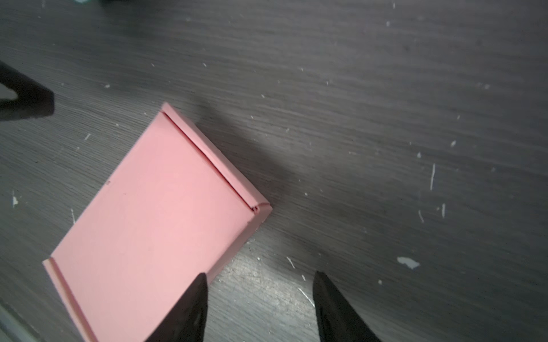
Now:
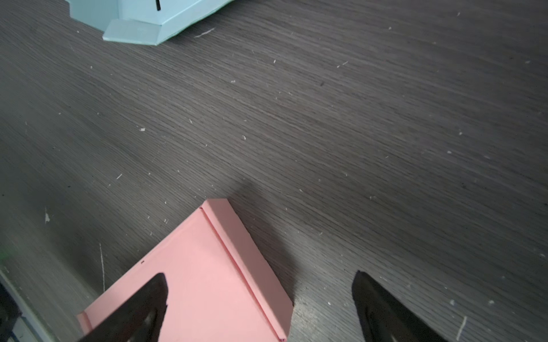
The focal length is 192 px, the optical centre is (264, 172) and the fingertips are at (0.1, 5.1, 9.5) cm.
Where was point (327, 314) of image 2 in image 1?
[306, 205]
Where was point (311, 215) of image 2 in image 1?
[276, 116]
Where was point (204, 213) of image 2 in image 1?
[165, 114]
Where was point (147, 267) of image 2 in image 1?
[114, 186]
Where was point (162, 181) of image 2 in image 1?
[130, 128]
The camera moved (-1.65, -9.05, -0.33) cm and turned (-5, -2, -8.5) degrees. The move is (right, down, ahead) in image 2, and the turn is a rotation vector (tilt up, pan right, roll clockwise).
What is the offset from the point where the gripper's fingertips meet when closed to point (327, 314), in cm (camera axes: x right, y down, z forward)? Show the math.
In image 1: (306, 205)
Lens distortion: small
Corrected for the turn = (306, 205) rotated by (5, 2, 8.5) degrees = (308, 194)
Shift in y = 194 - 314 = -120 px
Pixels from centre = 194 - 172 = 22 px
Depth = (focal length * move down - pixels from centre * move ahead) / shift = (192 * (-9.05) - 22 * (-0.33)) / (-120) = (-1737.6 - (-7.26)) / (-120) = -1730.34 / (-120) = 14.4 cm
Right of the camera ~ 4.8 cm
Down from the camera ~ 10.0 cm
Offset = (right, down, depth) - fingertips = (4.8, 10.0, 14.4) - (0.1, 5.1, 9.5) = (4.7, 4.9, 4.9) cm
Between the fingers? no
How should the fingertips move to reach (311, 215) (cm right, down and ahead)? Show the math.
In image 1: (276, 116)
Lens distortion: small
Corrected for the turn = (276, 116) rotated by (5, 2, 8.5) degrees = (293, 100)
Shift in y = 100 - 215 = -115 px
Pixels from centre = 100 - 172 = -72 px
Depth = (focal length * move down - pixels from centre * move ahead) / shift = (192 * (-9.05) - (-72) * (-0.33)) / (-115) = (-1737.6 - 23.76) / (-115) = -1761.36 / (-115) = 15.3 cm
Right of the camera ~ 3.8 cm
Down from the camera ~ 3.2 cm
Offset = (right, down, depth) - fingertips = (3.8, 3.2, 15.3) - (0.1, 5.1, 9.5) = (3.7, -1.9, 5.8) cm
Between the fingers? no
